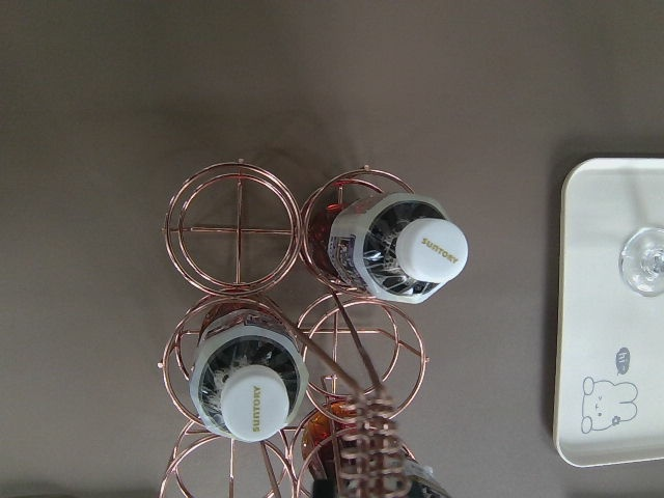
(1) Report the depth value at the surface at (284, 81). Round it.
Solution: About 42 centimeters.
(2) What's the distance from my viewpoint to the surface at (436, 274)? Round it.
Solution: About 23 centimeters.
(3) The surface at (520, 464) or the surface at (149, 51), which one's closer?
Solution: The surface at (149, 51).
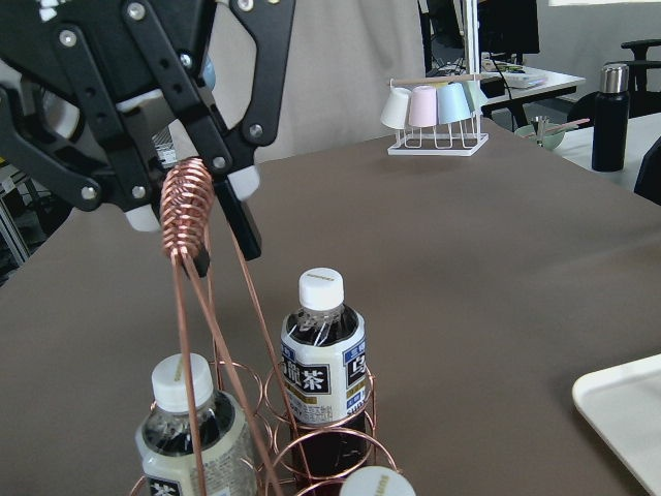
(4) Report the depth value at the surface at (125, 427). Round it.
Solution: About 54 centimeters.
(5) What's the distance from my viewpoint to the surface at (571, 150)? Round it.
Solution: About 133 centimeters.
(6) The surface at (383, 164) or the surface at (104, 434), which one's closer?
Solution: The surface at (104, 434).
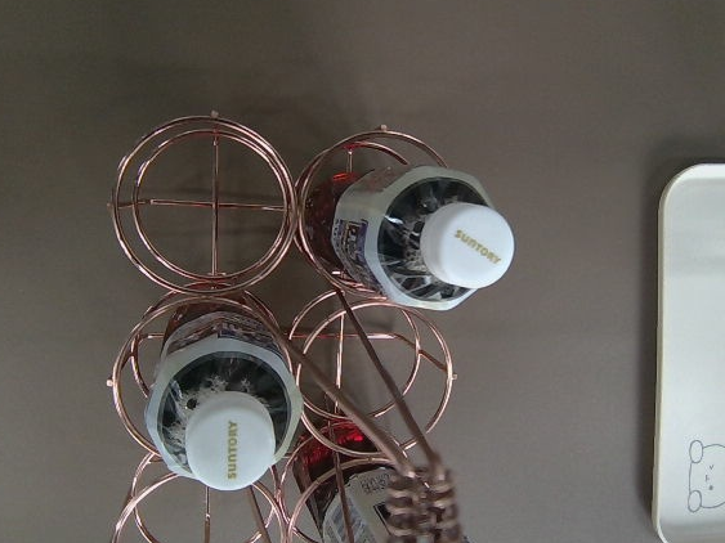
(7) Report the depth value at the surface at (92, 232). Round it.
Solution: About 41 centimeters.
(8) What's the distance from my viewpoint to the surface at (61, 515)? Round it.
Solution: About 42 centimeters.
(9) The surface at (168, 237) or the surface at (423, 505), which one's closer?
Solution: The surface at (423, 505).
